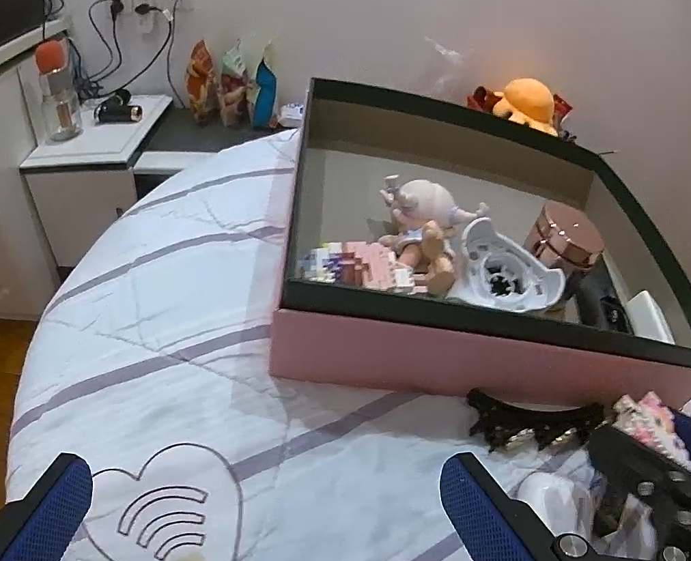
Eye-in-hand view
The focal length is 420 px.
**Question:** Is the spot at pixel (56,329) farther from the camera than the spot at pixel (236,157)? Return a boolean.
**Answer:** False

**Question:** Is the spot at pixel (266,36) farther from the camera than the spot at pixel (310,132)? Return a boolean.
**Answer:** True

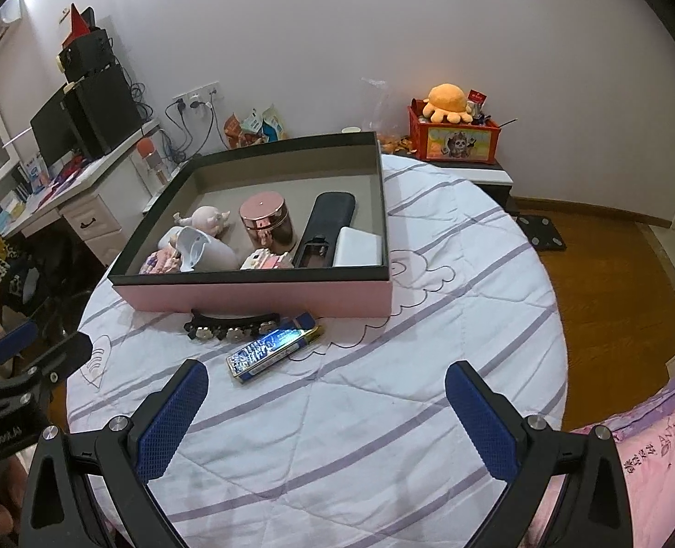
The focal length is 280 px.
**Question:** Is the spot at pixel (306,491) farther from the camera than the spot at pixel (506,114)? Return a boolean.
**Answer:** False

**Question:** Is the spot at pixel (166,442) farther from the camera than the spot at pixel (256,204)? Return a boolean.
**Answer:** False

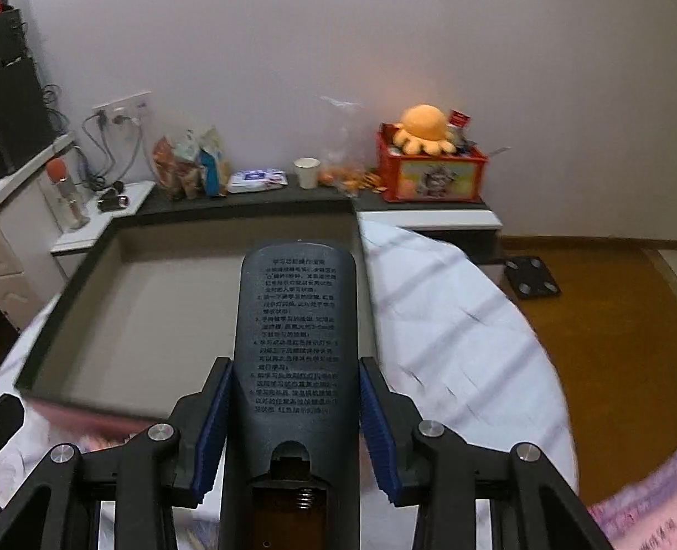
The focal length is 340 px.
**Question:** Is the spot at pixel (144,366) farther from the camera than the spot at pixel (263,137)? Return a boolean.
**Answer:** False

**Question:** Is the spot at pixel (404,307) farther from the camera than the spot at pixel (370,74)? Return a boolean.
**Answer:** False

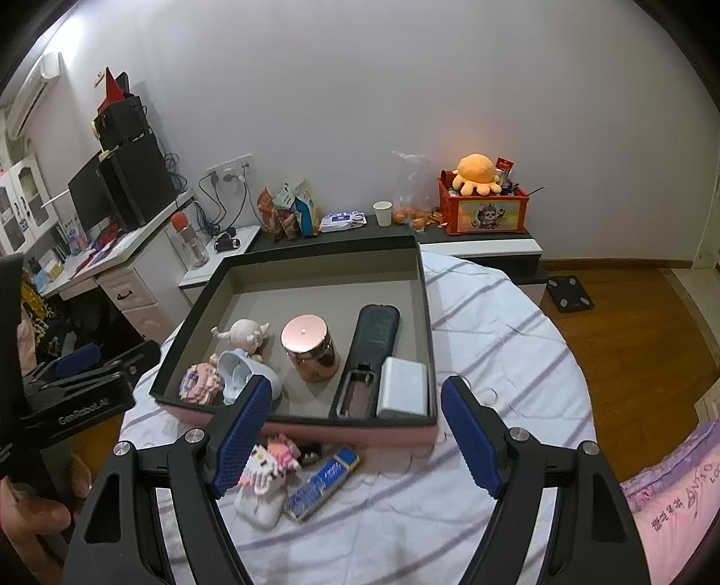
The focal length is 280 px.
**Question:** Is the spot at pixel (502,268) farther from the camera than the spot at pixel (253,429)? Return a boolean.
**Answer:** True

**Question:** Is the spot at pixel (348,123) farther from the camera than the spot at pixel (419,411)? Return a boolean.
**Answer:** True

